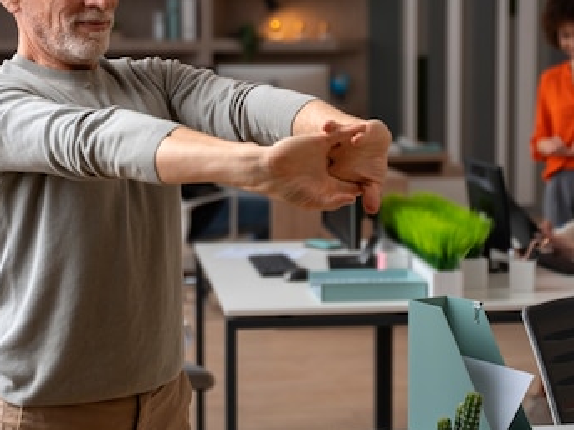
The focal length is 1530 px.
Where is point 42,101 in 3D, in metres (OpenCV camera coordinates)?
(-0.36, -0.17, 2.26)

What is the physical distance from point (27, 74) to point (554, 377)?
5.23 feet

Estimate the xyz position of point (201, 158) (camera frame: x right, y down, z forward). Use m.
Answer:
(-0.11, -0.07, 1.92)

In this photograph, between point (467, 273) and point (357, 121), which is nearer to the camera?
point (357, 121)

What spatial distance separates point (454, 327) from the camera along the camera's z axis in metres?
2.85

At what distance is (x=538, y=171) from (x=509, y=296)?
24.7 ft

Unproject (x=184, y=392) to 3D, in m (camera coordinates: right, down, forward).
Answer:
(-0.18, 0.31, 2.72)

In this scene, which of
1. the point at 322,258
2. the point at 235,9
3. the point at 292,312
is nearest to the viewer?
the point at 292,312

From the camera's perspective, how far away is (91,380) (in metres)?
2.52

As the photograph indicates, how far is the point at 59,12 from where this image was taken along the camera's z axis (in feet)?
8.09

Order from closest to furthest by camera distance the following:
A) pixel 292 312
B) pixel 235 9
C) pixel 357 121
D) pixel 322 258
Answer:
pixel 357 121
pixel 292 312
pixel 322 258
pixel 235 9

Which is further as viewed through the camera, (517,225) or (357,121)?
(517,225)

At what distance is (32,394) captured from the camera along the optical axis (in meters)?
2.51

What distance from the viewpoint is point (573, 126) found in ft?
21.0

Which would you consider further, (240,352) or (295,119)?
(240,352)

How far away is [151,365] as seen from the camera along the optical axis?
2.57 meters

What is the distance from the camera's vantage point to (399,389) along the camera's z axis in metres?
6.53

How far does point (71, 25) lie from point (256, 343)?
501cm

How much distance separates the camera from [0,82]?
7.95 feet

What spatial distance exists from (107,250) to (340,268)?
2.55 meters

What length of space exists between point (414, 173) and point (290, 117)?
6.86 m

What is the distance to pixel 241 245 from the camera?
5618 mm

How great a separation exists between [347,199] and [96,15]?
2.17ft
